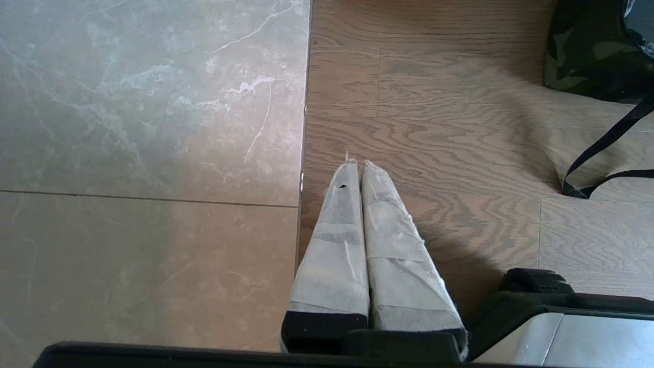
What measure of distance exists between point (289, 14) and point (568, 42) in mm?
481

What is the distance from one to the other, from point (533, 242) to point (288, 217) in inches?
17.57

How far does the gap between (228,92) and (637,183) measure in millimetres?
765

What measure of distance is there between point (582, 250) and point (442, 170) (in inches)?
11.59

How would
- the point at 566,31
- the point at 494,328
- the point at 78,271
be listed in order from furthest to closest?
1. the point at 78,271
2. the point at 566,31
3. the point at 494,328

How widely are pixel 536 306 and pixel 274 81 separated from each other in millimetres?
521

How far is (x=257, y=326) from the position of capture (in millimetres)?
583

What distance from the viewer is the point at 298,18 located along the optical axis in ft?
1.975

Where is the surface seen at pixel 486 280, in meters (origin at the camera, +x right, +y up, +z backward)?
(0.285, -0.165, -0.595)

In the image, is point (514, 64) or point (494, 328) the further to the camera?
point (514, 64)

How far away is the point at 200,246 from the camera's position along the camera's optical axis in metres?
0.588

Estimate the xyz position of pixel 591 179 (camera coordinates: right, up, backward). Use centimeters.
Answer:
(48.0, 1.8, -59.8)

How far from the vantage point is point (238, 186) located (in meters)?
0.591

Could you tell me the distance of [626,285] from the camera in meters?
0.596

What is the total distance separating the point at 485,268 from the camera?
1.954 ft

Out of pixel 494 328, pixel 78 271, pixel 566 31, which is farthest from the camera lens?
pixel 78 271

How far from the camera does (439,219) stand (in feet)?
1.956

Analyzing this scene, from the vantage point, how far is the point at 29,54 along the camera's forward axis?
23.58 inches

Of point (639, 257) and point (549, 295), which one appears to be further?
point (639, 257)

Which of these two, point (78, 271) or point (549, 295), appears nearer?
point (549, 295)

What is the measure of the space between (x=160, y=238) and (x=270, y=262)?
20.4 cm

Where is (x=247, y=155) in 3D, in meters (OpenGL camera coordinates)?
(-0.149, 0.061, -0.593)

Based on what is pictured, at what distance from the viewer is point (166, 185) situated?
59.0 cm
